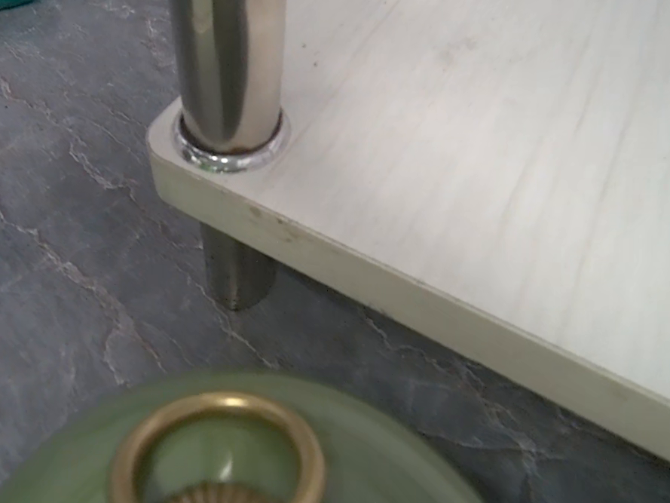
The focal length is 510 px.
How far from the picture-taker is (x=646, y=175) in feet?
0.449

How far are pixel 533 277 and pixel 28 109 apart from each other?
0.229m

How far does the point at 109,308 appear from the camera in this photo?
0.167 metres

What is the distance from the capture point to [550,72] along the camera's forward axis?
0.520 feet

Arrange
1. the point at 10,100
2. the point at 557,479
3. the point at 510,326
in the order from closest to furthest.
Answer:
the point at 510,326
the point at 557,479
the point at 10,100

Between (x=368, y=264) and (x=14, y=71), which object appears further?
(x=14, y=71)

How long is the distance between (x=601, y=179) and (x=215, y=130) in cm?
9.0

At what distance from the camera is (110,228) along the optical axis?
0.188 meters

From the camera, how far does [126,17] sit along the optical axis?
0.910 ft

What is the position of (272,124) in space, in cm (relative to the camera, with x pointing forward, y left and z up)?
(12.3, 1.6, 2.8)

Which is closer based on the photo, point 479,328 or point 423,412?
point 479,328

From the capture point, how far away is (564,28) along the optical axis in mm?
173

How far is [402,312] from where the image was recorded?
11.5 cm

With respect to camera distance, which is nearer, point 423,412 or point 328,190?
point 328,190

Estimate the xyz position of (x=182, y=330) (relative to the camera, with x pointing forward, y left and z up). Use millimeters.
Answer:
(166, 53, -25)

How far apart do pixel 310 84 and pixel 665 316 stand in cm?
9.4

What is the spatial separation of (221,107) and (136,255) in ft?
0.307

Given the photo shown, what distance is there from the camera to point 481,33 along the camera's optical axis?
6.62 inches

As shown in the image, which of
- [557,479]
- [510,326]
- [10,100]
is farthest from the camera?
[10,100]

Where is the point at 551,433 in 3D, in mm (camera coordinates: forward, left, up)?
(165, -61, -50)

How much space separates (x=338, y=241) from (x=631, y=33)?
0.391 feet

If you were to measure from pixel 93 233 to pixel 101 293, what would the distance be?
0.028 meters

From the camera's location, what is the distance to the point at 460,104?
0.146m
